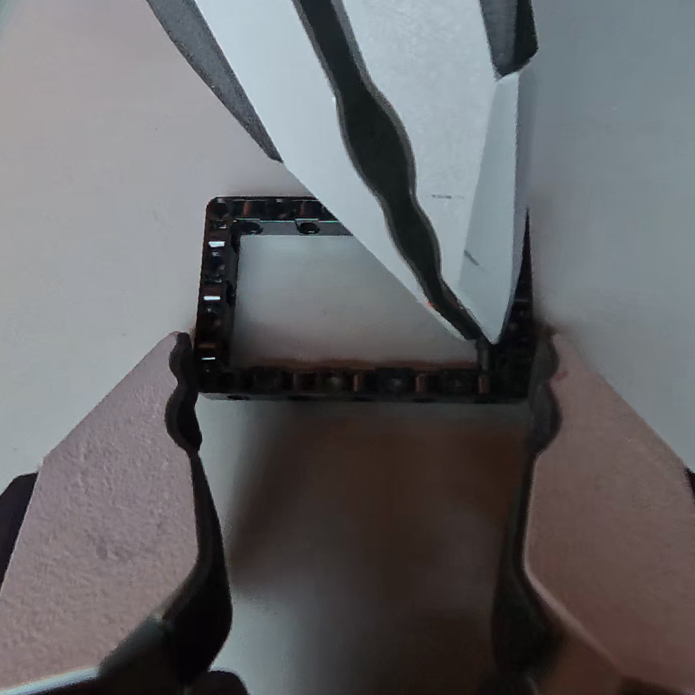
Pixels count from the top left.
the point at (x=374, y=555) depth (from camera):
14 cm
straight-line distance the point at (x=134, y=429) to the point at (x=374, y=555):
7 cm
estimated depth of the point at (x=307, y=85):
12 cm
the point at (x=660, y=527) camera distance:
8 cm
